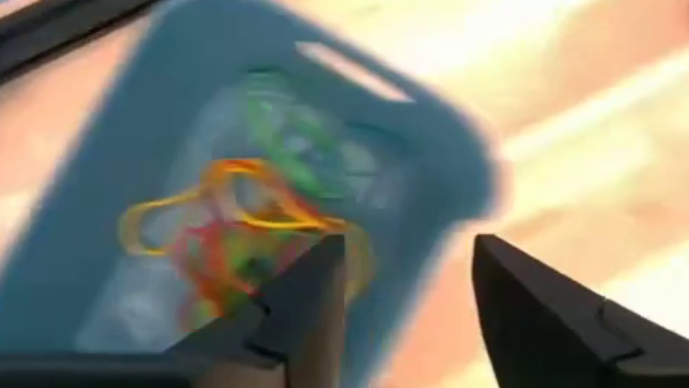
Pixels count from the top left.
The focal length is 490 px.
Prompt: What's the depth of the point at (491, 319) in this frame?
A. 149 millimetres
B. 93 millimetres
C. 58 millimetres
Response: B

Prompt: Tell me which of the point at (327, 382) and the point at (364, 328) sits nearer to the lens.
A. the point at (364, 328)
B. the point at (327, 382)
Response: B

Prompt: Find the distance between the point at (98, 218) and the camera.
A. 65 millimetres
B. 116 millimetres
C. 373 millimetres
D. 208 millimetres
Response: D

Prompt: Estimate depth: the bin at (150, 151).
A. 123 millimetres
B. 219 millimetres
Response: B

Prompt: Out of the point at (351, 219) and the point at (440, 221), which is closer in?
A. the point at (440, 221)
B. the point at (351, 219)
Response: A

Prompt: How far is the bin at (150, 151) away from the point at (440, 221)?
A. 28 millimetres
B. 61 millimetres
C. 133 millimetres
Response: C

